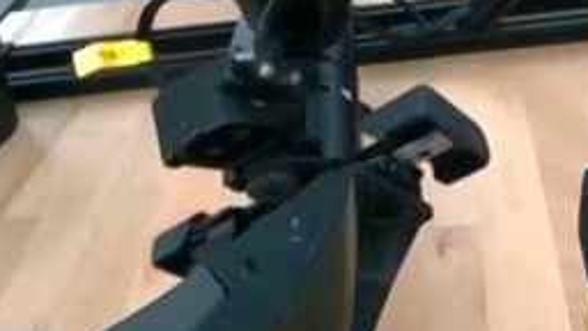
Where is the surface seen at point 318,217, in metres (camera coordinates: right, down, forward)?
(0.003, 0.006, 0.089)

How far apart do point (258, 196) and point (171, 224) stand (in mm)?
223

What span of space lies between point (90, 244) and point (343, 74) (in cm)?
30.0

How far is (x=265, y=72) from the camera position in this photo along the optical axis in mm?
336

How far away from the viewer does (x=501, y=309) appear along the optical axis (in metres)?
0.449

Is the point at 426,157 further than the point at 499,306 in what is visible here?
No

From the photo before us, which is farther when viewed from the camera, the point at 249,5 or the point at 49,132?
the point at 49,132

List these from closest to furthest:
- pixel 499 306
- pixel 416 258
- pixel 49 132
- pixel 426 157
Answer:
pixel 426 157, pixel 499 306, pixel 416 258, pixel 49 132

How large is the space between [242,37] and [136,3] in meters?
0.522

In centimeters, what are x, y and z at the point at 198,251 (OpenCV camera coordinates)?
(-4.6, 4.2, 39.0)

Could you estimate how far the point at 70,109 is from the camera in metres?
0.726

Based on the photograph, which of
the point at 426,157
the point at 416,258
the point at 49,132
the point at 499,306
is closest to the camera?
the point at 426,157

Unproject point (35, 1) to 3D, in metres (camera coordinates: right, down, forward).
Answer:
(-1.020, -0.664, 3.084)

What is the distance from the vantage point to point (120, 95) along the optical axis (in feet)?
2.380

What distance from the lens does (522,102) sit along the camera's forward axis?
23.08 inches

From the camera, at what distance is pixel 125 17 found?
82.3 centimetres

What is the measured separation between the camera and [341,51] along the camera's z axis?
359 millimetres

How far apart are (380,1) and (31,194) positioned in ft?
1.188

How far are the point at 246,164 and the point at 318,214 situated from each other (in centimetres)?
27.2

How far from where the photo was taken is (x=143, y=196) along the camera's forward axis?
0.606 metres

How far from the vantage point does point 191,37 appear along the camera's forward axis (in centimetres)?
73.7

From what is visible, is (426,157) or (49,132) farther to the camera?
(49,132)

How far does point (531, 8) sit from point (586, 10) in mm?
50
